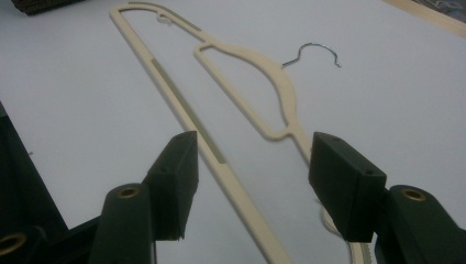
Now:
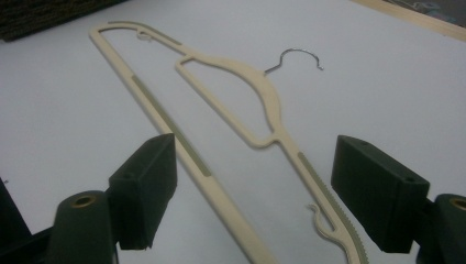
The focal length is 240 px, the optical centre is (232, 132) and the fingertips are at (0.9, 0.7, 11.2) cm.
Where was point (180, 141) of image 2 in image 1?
[199, 131]
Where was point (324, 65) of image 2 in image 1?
[342, 62]
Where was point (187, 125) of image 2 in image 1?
[204, 113]
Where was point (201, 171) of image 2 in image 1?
[216, 158]
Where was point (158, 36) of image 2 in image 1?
[178, 21]
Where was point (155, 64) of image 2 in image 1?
[174, 49]
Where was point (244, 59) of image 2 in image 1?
[263, 50]
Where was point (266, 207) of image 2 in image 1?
[277, 197]
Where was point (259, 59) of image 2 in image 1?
[277, 51]
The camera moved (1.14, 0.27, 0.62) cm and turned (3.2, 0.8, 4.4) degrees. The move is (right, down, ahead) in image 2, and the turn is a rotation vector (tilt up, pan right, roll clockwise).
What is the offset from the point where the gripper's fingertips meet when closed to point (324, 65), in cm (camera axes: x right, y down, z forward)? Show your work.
In image 1: (342, 62)
Lens distortion: small
Corrected for the turn = (342, 62) rotated by (-3.2, -0.8, -4.4) degrees = (331, 69)
Shift in x = 331 - 324 = 7 px, too small to triangulate
Depth by eye ≈ 28.8 cm
Right of the camera = (x - centre x) × depth / focal length = (324 - 232) × 28.8 / 240 = 11.0 cm
Down from the camera = (y - centre y) × depth / focal length = (65 - 132) × 28.8 / 240 = -8.0 cm
Offset = (right, down, depth) - fingertips = (11.0, -8.0, 28.8) - (0.9, 0.7, 11.2) = (10.1, -8.7, 17.6) cm
Between the fingers? no
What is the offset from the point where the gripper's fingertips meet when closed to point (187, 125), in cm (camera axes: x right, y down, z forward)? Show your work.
In image 1: (204, 113)
Lens distortion: small
Corrected for the turn = (204, 113) rotated by (-3.2, -0.8, -4.4) degrees = (200, 129)
Shift in x = 200 - 187 = 13 px
Pixels from centre = 200 - 232 = -32 px
Depth = (focal length × move right - pixels from centre × move ahead) / shift = (240 × 1.14 - (-32) × 0.62) / 13 = (273.6 - (-19.84)) / 13 = 293.44 / 13 = 22.6 cm
Right of the camera = (x - centre x) × depth / focal length = (187 - 232) × 22.6 / 240 = -4.2 cm
Down from the camera = (y - centre y) × depth / focal length = (125 - 132) × 22.6 / 240 = -0.7 cm
Offset = (right, down, depth) - fingertips = (-4.2, -0.7, 22.6) - (0.9, 0.7, 11.2) = (-5.1, -1.4, 11.4) cm
Between the fingers? no
